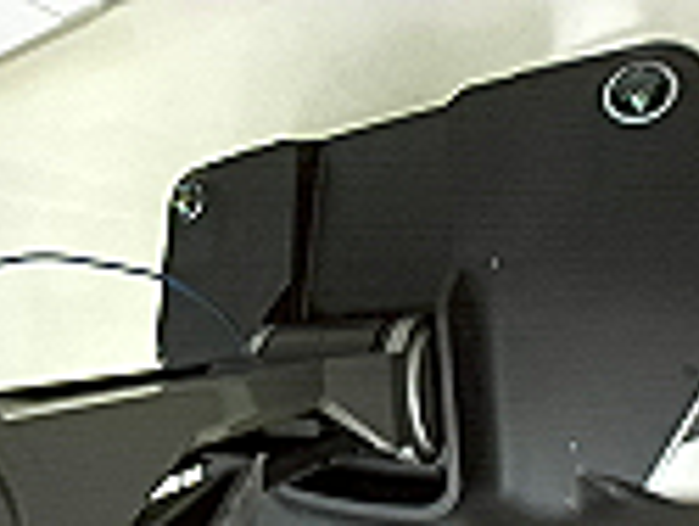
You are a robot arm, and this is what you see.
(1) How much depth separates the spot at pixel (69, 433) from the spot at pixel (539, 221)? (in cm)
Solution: 25.2
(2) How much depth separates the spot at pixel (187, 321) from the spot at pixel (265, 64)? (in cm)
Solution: 34.2
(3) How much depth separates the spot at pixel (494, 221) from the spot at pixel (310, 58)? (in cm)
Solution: 49.4
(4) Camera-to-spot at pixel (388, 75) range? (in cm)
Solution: 87.0
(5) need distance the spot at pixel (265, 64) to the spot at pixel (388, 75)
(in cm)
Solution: 28.2
